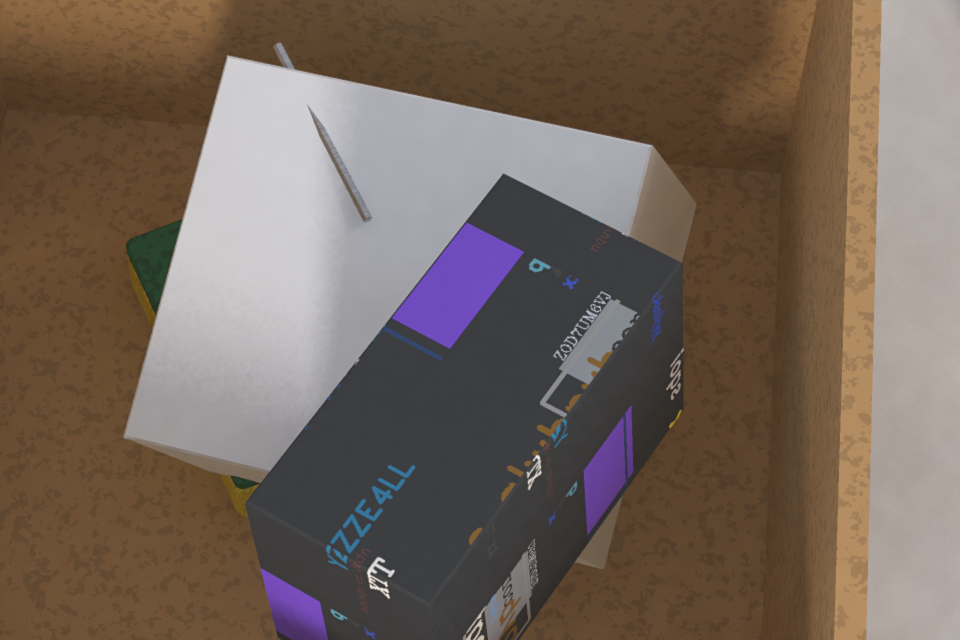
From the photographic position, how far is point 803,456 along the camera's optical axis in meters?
0.938

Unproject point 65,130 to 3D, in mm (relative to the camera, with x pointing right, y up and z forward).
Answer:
(-151, 69, 1127)

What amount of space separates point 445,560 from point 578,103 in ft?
1.065

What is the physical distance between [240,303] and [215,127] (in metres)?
0.057

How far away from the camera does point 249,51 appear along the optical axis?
108.4 cm

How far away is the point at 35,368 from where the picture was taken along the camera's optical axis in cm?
108.0

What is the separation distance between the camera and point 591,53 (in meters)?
1.067

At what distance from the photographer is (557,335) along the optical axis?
2.762 ft

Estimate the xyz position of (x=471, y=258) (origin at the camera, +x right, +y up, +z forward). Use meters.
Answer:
(-0.002, 0.017, 0.857)

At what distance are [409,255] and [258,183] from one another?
0.055 m

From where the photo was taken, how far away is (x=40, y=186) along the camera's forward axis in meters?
1.116

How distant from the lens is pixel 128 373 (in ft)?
3.544

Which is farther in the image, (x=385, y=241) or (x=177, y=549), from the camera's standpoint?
(x=177, y=549)

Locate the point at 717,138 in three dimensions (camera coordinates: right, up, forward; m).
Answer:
(0.085, 0.065, 1.109)

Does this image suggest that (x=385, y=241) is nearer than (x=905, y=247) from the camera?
Yes

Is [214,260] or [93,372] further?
[93,372]

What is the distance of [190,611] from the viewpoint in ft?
3.405

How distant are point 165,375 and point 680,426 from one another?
20.4cm

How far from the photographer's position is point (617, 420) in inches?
34.12

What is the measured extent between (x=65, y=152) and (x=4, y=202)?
0.097ft

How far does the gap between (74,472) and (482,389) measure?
26.9 cm
